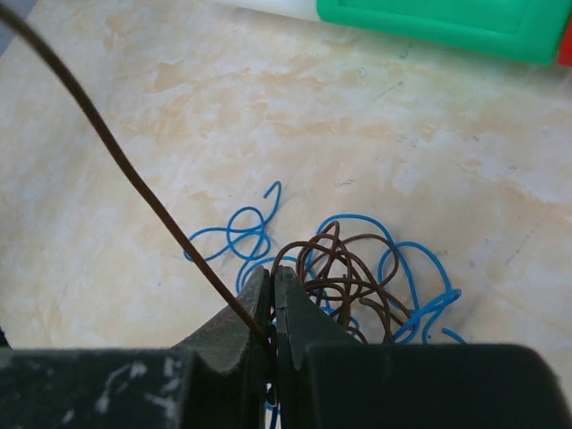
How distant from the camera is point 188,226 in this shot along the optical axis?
0.257 meters

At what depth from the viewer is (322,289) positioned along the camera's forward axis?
7.53 inches

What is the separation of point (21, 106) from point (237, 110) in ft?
0.991

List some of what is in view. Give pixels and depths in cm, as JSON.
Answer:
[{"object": "smooth marbled tabletop", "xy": [468, 150], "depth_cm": 18.9}]

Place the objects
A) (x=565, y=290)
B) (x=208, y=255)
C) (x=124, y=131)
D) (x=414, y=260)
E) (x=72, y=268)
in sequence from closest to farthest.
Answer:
(x=565, y=290), (x=414, y=260), (x=208, y=255), (x=72, y=268), (x=124, y=131)

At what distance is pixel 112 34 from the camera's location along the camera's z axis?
0.385 m

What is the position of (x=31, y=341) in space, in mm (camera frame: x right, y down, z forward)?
(-189, 95, 294)

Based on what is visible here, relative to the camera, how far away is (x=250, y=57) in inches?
11.06

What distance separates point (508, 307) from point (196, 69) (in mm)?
262

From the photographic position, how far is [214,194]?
10.04 inches

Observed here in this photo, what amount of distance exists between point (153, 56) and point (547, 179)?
30.5 centimetres

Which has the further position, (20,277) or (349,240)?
(20,277)

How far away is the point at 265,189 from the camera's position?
0.778ft

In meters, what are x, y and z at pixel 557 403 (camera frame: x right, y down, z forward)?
(0.022, 0.015, 0.031)

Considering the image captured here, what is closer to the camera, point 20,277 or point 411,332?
point 411,332

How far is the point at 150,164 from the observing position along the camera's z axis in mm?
295

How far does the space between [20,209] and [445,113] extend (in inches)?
14.31

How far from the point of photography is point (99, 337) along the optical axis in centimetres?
26.3
